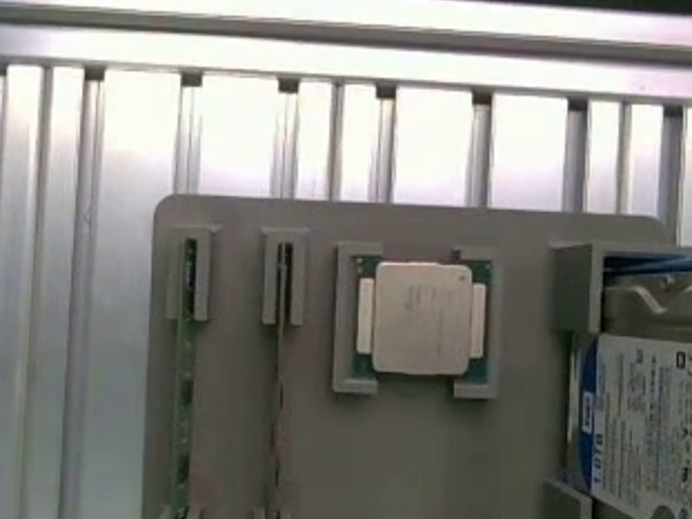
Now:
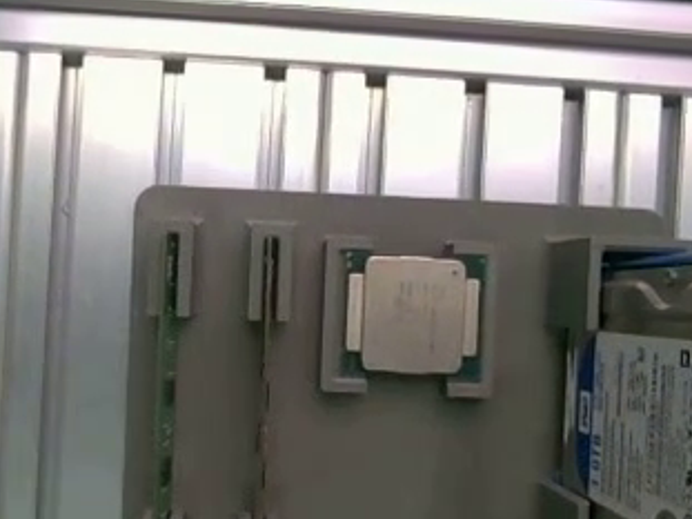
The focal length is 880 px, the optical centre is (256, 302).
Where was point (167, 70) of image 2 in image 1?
[185, 83]
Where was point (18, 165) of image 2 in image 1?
[43, 175]
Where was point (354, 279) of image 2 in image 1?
[365, 284]
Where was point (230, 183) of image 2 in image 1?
[245, 192]
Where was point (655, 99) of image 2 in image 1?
[657, 109]
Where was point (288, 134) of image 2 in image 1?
[301, 145]
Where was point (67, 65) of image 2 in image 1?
[90, 79]
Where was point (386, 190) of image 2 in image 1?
[395, 198]
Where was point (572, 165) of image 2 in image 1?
[577, 174]
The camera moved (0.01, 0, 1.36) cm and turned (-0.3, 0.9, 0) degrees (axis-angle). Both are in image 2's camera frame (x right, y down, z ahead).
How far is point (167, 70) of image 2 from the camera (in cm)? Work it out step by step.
Same point in image 1: (185, 83)
Lens distortion: small
Corrected for the turn = (185, 83) rotated by (0.3, -0.9, 0) degrees = (171, 78)
Shift in y = 78 - 70 = 8 px, too small to triangulate
Depth ≈ 34.8 cm
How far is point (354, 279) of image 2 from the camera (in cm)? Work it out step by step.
Same point in image 1: (365, 284)
Lens distortion: small
Corrected for the turn = (365, 284) rotated by (0.3, -0.9, 0) degrees = (351, 279)
Shift in x = 351 - 354 = -3 px, too small to triangulate
Depth ≈ 32.6 cm
